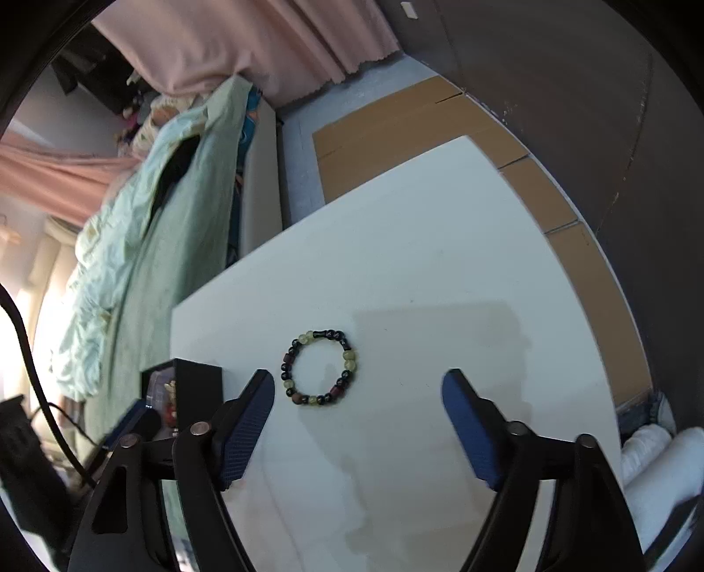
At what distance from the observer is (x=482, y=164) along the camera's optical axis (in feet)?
0.592

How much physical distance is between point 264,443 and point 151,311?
0.372 m

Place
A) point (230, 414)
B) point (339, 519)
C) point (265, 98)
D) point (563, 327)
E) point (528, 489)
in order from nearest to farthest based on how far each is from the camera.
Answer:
point (528, 489)
point (230, 414)
point (563, 327)
point (339, 519)
point (265, 98)

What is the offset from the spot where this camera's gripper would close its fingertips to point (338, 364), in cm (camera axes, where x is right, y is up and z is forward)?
(-1.4, -0.9, 6.6)

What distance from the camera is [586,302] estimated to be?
444 millimetres

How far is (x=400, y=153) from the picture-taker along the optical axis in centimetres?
81.3

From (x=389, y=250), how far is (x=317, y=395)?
12.3 centimetres

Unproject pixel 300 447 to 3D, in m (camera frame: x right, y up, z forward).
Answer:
(-0.044, -0.114, 0.189)

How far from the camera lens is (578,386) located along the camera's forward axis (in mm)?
112

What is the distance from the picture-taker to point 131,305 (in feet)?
1.570

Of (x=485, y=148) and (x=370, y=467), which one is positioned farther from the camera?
(x=485, y=148)

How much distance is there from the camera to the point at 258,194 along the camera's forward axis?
2.403 feet

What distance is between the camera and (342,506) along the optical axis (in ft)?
0.520

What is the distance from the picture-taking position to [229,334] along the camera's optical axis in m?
0.264

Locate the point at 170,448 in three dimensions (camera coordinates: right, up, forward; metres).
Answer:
(-0.061, -0.048, 0.064)

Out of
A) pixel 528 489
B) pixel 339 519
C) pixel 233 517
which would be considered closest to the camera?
pixel 528 489

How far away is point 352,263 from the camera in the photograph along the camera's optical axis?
0.215m

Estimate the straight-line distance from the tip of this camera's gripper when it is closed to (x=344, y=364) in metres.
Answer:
0.063

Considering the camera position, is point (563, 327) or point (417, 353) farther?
point (417, 353)

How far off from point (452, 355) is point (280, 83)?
1580 millimetres

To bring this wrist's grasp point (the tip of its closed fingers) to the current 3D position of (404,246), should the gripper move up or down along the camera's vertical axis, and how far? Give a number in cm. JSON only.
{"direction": "up", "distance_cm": 7.9}

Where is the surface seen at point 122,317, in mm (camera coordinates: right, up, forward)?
(-593, -36, 500)

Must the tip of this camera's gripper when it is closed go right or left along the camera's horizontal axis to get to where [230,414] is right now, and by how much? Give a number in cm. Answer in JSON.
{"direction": "left", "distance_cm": 4.4}

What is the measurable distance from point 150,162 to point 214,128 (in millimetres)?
227

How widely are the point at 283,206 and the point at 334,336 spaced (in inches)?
34.61

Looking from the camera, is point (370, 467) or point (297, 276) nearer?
point (370, 467)
